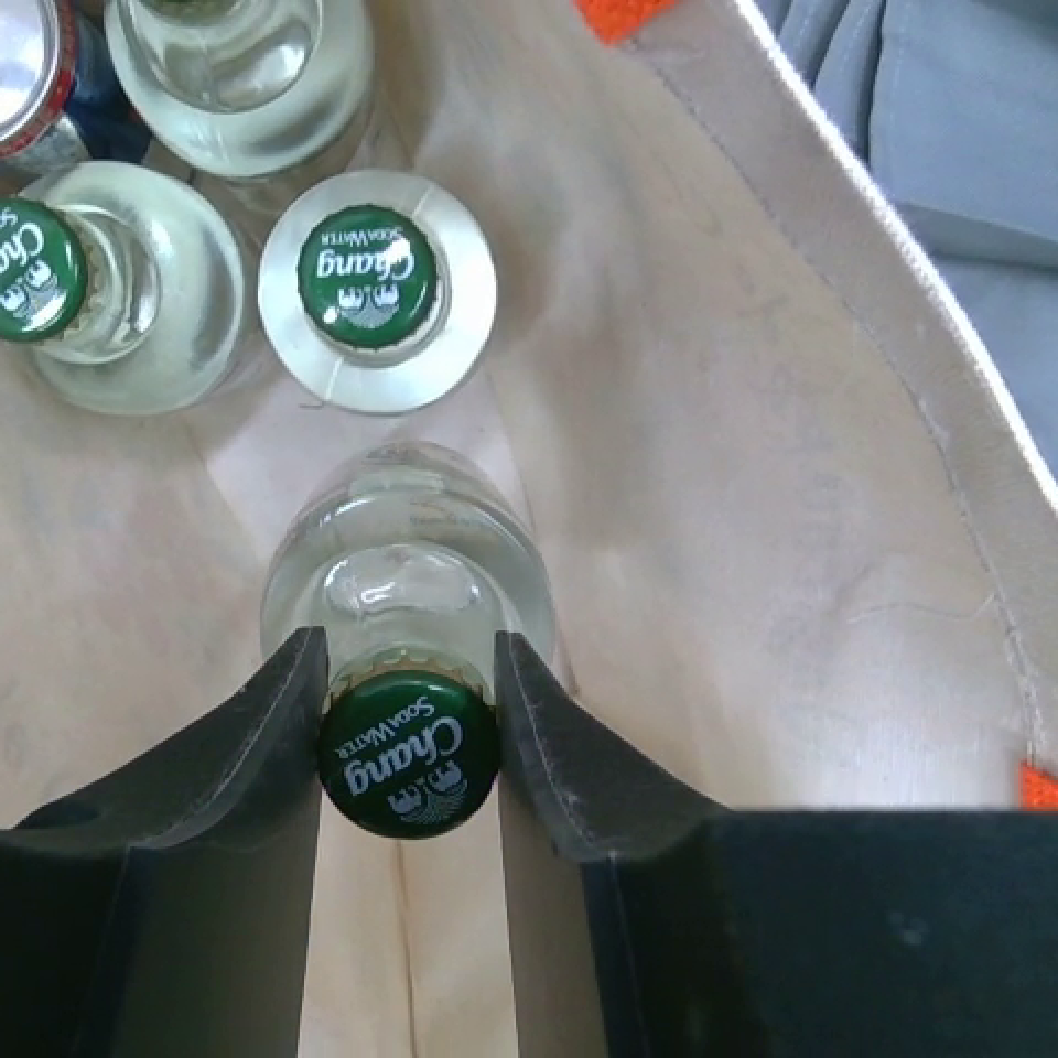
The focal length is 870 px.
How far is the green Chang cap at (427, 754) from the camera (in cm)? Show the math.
Actual span ≈ 1.9 cm
Edge pixels: (320, 754), (497, 754)
Span in the image = 497 - 320 = 177 px
Depth = focal length × actual span / span in the image = 870 × 1.9 / 177 = 9.3 cm
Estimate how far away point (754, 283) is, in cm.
16.2
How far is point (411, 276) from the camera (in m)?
0.17
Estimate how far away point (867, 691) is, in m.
0.18
